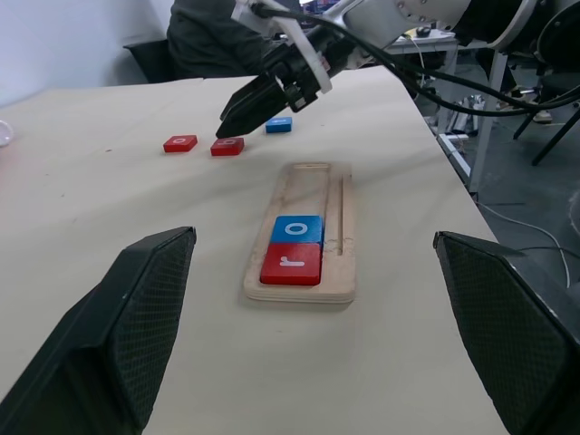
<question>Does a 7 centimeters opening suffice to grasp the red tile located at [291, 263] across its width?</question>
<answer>Yes</answer>
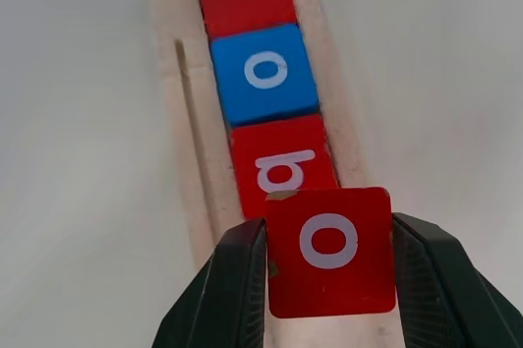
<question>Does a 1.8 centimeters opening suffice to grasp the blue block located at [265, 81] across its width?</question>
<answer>No</answer>
